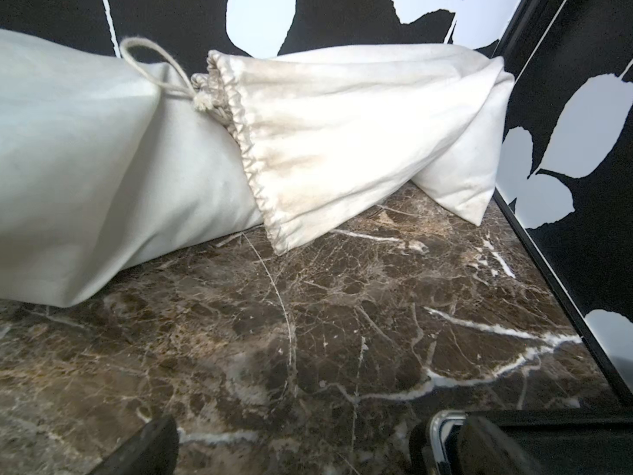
The distance from the gripper fingertips to the drawstring is what in millimetres?
I estimate 172 millimetres.
